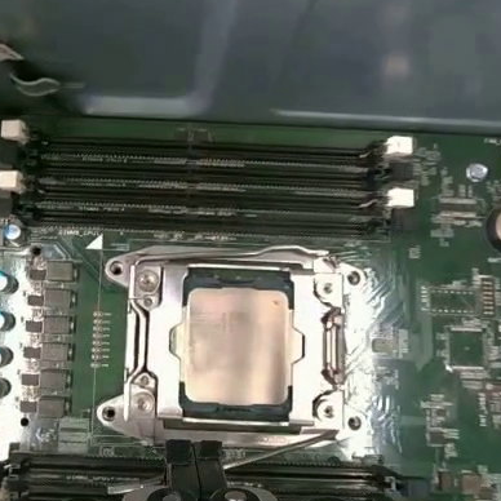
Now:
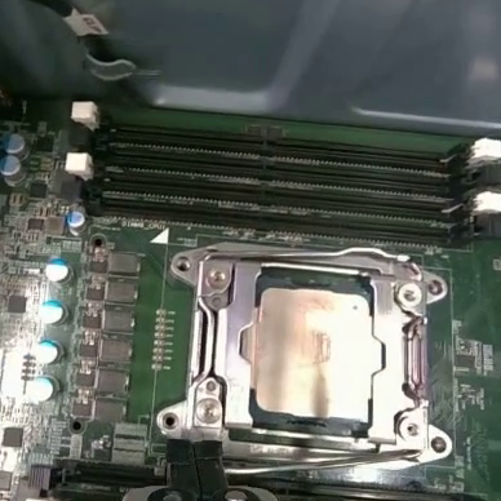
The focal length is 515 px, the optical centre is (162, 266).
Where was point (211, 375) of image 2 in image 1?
[144, 370]
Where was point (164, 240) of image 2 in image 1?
[99, 246]
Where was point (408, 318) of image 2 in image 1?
[327, 309]
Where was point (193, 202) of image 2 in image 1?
[124, 208]
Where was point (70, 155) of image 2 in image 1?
[1, 173]
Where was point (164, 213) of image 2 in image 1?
[98, 220]
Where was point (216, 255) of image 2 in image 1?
[145, 258]
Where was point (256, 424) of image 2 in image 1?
[186, 413]
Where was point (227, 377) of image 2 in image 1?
[159, 372]
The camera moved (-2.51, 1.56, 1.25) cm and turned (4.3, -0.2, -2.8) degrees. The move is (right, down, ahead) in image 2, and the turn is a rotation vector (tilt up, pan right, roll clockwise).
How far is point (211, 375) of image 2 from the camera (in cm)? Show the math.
In image 1: (144, 370)
Lens distortion: small
Corrected for the turn = (144, 370) rotated by (-4.3, 0.2, 2.8) degrees = (139, 410)
Shift in x = 139 − 211 = -72 px
Pixels from centre = 139 − 162 = -23 px
Depth = (focal length × move right − pixels from centre × move ahead) / shift = (515 × (-2.51) − (-23) × 1.25) / (-72) = (-1292.65 − (-28.75)) / (-72) = -1263.9 / (-72) = 17.6 cm
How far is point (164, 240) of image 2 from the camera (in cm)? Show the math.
In image 1: (99, 246)
Lens distortion: small
Corrected for the turn = (99, 246) rotated by (-4.3, 0.2, 2.8) degrees = (101, 282)
Shift in x = 101 − 164 = -63 px
Pixels from centre = 101 − 162 = -61 px
Depth = (focal length × move right − pixels from centre × move ahead) / shift = (515 × (-2.51) − (-61) × 1.25) / (-63) = (-1292.65 − (-76.25)) / (-63) = -1216.4 / (-63) = 19.3 cm
